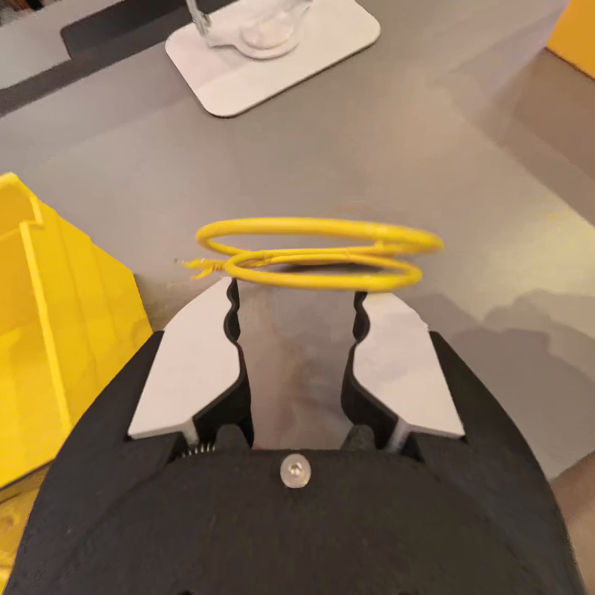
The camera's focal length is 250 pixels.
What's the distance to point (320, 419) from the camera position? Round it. 7 inches, roughly.
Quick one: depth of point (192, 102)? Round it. I'd estimate 11 inches.
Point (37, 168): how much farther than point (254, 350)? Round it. By about 3 inches.
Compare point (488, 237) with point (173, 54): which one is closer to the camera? Going with point (488, 237).
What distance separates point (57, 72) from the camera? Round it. 13 inches or so.
